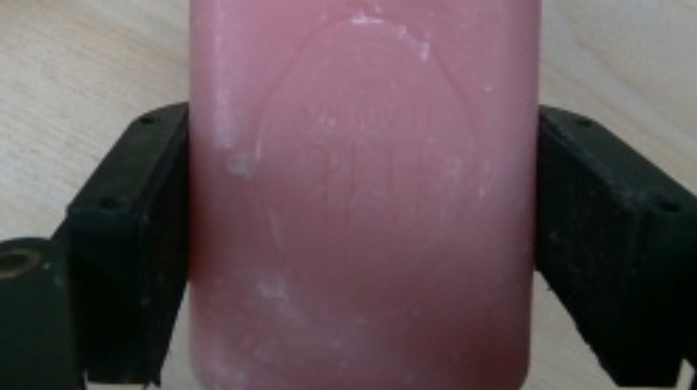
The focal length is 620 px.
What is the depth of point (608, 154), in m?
0.082
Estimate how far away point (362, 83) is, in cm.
8.4
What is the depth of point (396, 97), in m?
0.084
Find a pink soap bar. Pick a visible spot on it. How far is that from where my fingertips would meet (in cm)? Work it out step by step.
Where the fingertips would meet: at (352, 145), depth ≈ 11.2 cm
Pink soap bar: at (368, 1), depth ≈ 8.4 cm
Ahead = object depth - fingertip depth = 8.4 - 11.2 = -2.8 cm
Right of the fingertips ≈ 0.0 cm
Down from the fingertips ≈ -2.1 cm
Total distance = sqrt(ahead^2 + right^2 + down^2) = sqrt((-2.8)^2 + 0.0^2 + (-2.1)^2) = 3.5 cm
